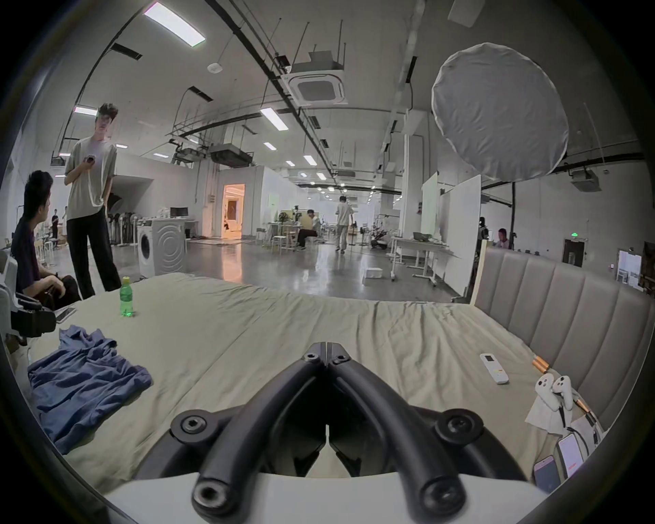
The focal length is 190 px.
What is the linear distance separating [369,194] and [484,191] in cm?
589.3

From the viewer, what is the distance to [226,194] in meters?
6.95

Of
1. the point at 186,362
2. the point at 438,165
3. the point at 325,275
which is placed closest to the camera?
the point at 186,362

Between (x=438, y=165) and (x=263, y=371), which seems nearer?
(x=263, y=371)

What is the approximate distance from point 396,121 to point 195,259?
7.19 metres

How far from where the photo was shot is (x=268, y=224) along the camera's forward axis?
22.149 feet

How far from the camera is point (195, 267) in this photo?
10.328ft

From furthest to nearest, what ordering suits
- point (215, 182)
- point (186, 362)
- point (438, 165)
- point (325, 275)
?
point (215, 182), point (438, 165), point (325, 275), point (186, 362)

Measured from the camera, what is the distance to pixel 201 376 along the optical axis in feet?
1.13

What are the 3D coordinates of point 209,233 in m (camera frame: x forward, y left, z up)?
(6.836, 4.763, 1.159)

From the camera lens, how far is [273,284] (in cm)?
275.5

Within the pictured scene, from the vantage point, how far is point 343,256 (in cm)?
528.3

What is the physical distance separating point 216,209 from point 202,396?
328.06 inches

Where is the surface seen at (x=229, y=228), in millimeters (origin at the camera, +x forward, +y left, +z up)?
(7296, 4073, 1403)

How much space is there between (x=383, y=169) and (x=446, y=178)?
2487 millimetres

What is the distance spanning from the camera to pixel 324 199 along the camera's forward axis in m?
7.30

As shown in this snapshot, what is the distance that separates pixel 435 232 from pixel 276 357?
3.76 meters

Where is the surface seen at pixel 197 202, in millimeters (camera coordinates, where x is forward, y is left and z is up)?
(6332, 5175, 2373)

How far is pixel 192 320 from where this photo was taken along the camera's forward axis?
0.58 metres

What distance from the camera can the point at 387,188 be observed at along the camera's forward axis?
6896 millimetres

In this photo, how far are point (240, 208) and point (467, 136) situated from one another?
7850 millimetres

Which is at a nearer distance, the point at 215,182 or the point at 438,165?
the point at 438,165

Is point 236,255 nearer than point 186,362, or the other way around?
point 186,362
